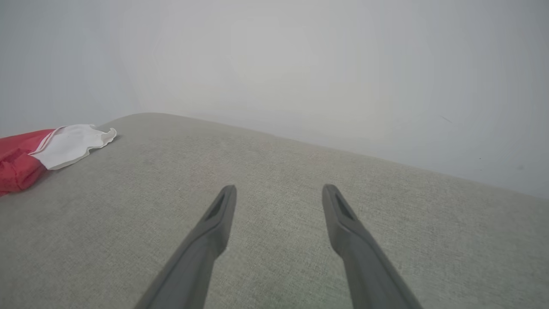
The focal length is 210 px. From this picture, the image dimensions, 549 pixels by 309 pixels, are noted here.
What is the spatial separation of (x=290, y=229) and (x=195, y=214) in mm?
105

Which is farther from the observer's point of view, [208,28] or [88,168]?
[208,28]

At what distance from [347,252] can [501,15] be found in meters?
0.43

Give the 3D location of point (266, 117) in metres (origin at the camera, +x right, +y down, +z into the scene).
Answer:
(-0.019, -0.099, 0.573)

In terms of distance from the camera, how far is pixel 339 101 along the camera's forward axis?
46.2cm

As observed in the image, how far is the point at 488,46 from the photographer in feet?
1.01

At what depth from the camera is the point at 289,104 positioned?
20.46 inches

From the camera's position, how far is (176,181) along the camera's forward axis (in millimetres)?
285

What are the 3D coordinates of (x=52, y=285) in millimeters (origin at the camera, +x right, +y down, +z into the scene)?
(-206, 121, 187)

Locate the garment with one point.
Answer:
(25, 159)

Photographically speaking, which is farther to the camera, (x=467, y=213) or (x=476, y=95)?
(x=476, y=95)

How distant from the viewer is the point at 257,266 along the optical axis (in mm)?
185

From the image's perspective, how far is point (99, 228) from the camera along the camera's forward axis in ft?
0.76

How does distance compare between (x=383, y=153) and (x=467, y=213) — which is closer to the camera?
(x=467, y=213)

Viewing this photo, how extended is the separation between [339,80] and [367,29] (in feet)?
0.33

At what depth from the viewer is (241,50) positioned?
0.50 metres

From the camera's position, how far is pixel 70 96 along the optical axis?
77.4 centimetres

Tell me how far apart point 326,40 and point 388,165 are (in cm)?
26.3
